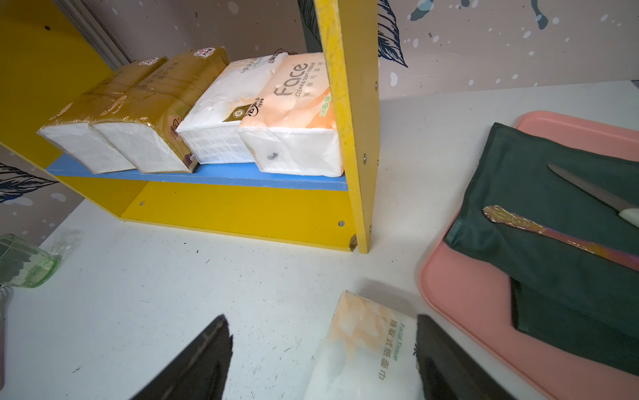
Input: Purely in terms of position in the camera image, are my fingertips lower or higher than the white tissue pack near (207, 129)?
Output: lower
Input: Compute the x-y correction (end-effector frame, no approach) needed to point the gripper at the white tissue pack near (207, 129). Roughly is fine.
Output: 112 mm left, then 46 mm up
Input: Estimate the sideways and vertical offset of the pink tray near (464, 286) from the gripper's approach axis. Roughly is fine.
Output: 168 mm right, then 116 mm down
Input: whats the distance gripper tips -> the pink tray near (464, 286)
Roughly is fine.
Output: approx. 242 mm
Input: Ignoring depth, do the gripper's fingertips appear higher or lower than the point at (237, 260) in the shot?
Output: lower
